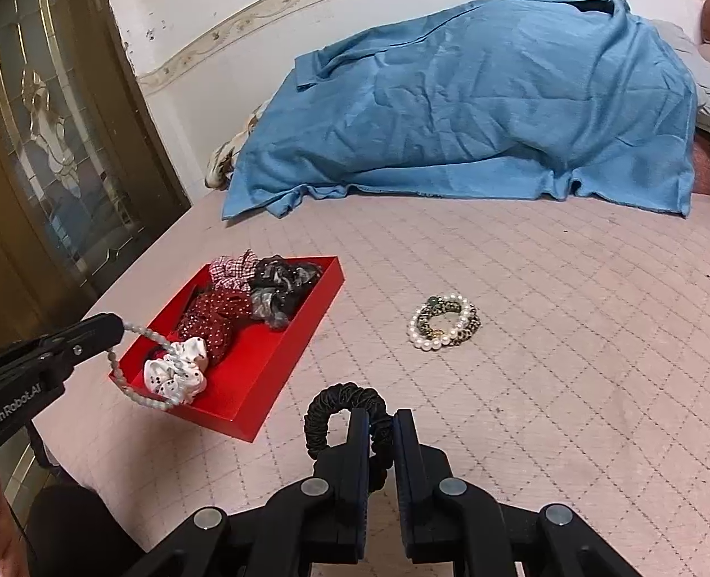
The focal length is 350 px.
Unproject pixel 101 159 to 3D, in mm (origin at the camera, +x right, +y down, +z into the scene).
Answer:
(-914, -497, 938)

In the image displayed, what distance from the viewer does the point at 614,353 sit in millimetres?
239

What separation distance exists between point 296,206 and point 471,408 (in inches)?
22.21

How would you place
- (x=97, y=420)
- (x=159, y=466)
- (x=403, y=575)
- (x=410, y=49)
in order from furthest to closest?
(x=410, y=49), (x=97, y=420), (x=159, y=466), (x=403, y=575)

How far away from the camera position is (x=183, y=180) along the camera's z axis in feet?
4.130

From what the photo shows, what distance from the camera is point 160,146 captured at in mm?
1144

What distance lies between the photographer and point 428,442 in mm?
232

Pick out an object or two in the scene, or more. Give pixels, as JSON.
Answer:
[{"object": "black braided bracelet", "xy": [345, 397]}]

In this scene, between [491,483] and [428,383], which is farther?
[428,383]

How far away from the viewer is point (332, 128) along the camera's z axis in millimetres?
643

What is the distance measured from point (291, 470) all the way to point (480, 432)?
149 mm

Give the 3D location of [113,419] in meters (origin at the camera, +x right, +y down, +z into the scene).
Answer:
(-0.308, 0.151, 0.334)

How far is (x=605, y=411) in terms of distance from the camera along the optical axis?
0.663 ft

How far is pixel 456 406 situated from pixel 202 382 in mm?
241

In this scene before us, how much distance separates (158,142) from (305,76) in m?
0.703

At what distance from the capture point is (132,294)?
627 millimetres

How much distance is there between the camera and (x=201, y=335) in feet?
1.188
